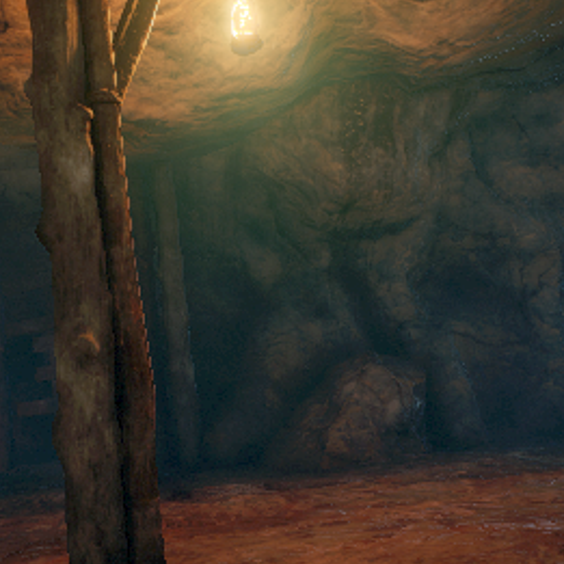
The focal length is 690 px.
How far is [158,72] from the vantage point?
7492 millimetres

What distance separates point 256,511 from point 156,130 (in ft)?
15.8

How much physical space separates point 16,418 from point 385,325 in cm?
654

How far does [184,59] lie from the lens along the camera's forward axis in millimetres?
7481

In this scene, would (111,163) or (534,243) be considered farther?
(534,243)

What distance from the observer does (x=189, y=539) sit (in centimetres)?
481

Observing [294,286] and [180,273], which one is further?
[294,286]

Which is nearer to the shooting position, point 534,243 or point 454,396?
point 454,396

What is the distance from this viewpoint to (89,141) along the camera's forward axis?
13.5ft

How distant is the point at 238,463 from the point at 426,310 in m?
3.81

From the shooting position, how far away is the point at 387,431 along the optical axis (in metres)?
8.70

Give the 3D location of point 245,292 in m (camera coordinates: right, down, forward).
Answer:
(-0.70, 0.21, 11.80)

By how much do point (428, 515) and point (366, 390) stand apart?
3.94m

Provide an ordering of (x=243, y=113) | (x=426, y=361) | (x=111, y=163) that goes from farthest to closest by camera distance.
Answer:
(x=426, y=361) → (x=243, y=113) → (x=111, y=163)

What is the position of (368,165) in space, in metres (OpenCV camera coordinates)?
(1.05, -1.52, 9.62)

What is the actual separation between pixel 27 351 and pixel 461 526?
9.76m

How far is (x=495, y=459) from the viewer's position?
7.52 metres

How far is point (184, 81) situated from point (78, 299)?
446 cm

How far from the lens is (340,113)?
377 inches

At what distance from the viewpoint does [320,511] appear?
18.2 ft

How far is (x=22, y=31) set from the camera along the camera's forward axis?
633 cm

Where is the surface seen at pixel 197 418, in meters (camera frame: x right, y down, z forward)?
(-1.23, 1.93, 9.53)

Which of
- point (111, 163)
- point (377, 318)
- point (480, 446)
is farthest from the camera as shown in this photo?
point (377, 318)
